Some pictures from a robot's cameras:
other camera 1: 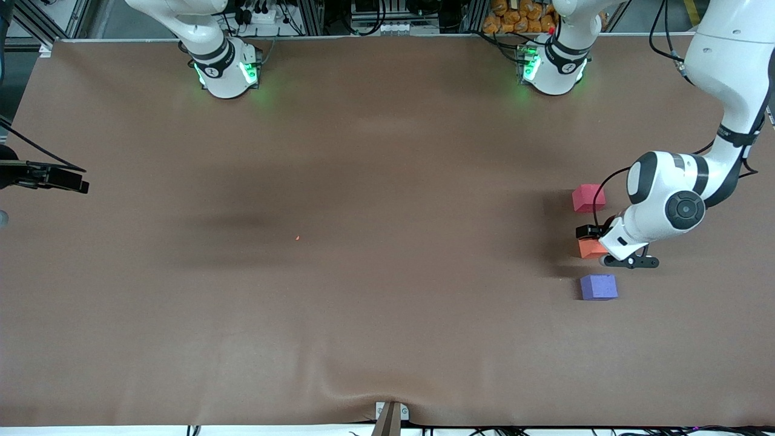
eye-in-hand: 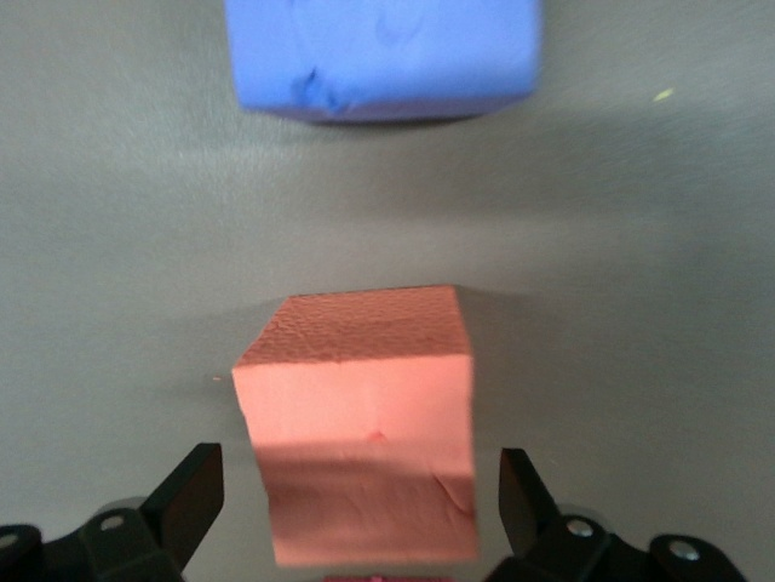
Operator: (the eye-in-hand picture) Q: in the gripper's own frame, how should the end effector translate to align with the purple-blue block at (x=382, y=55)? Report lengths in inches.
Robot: Right: 0.3 inches, up: 4.6 inches.
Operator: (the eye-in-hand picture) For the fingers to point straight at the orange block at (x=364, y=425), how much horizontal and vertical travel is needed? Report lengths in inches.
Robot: Right: 0.1 inches, up: 1.3 inches.
